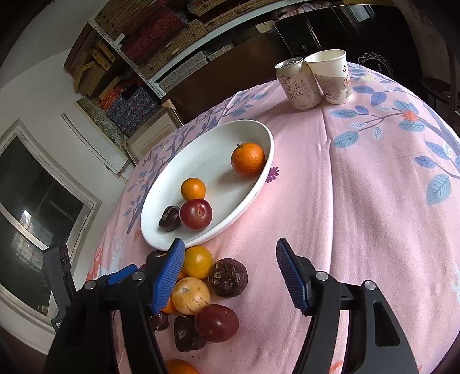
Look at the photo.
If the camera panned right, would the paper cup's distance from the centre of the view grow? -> no
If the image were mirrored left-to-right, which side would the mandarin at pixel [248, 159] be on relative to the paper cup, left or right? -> right
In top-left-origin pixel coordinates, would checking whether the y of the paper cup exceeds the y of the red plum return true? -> no
